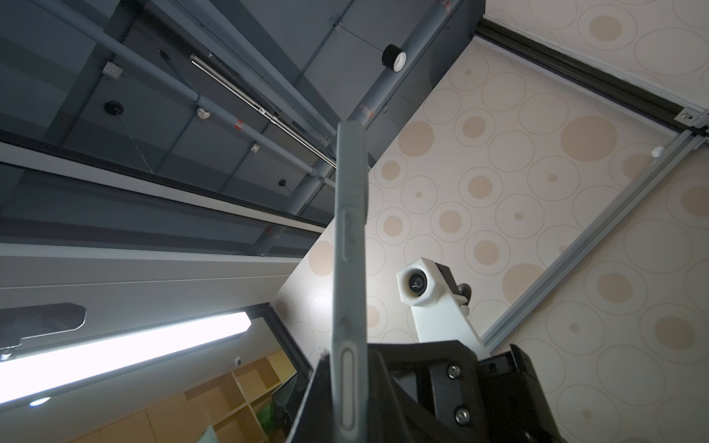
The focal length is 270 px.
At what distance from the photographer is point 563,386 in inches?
23.09

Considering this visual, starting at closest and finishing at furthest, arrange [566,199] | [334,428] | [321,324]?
[334,428], [566,199], [321,324]

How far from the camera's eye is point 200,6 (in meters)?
1.48

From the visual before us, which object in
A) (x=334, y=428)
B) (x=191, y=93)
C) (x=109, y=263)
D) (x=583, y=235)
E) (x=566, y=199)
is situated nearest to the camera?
(x=334, y=428)

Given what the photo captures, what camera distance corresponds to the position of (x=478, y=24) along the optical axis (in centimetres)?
72.8

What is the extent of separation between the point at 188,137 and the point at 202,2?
1108 mm

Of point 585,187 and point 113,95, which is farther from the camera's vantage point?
point 113,95

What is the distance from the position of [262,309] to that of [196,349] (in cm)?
25.5

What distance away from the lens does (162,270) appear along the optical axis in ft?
6.58

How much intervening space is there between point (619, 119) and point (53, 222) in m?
2.87

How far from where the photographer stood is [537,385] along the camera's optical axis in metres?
0.16

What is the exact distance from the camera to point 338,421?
0.07m

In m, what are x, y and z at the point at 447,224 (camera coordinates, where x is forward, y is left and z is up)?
(0.718, -0.249, -0.006)

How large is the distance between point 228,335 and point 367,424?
73.5 centimetres

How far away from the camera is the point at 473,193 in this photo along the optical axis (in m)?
0.70

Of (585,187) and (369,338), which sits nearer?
(585,187)

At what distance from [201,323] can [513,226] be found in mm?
791

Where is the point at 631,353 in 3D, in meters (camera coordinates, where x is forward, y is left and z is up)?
(0.552, -0.560, -0.249)

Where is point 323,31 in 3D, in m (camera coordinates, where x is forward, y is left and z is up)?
(2.544, 0.300, 1.726)

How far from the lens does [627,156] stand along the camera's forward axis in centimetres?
59.1

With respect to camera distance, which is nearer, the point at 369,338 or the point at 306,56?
the point at 369,338

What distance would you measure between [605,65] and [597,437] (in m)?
0.74

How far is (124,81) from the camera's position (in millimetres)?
1776
